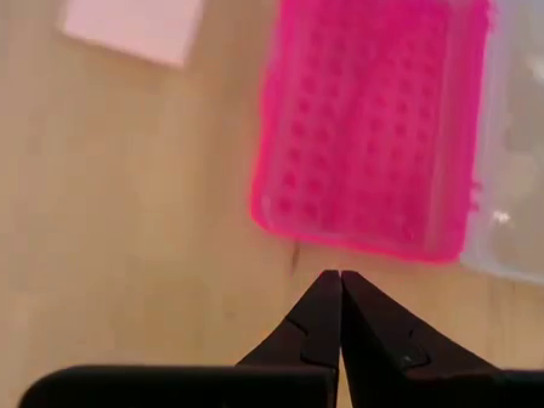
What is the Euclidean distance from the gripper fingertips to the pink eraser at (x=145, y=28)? 225 millimeters in a straight line.
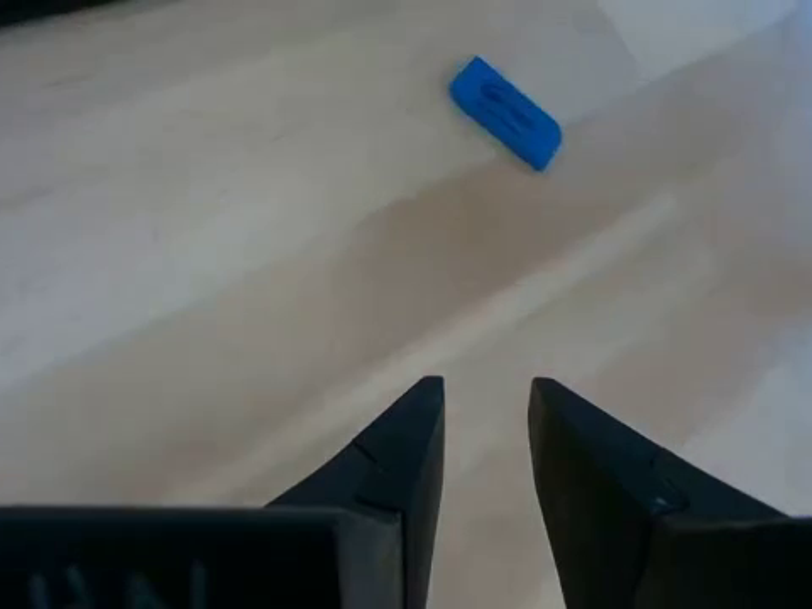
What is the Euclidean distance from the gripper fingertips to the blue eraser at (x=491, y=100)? 146 millimeters in a straight line.
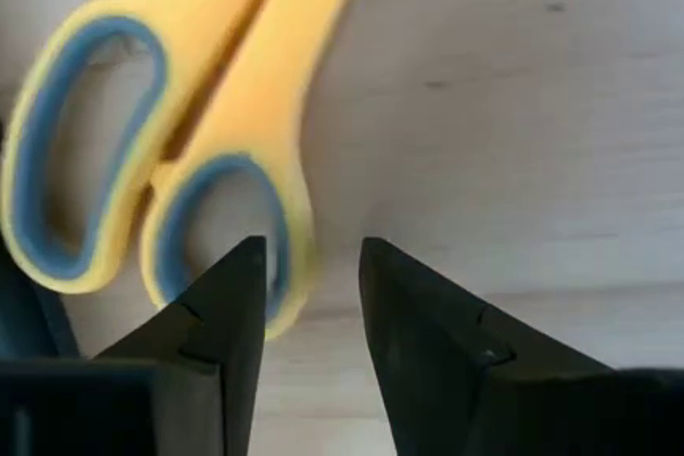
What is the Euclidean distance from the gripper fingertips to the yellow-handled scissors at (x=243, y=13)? 53 millimeters in a straight line.
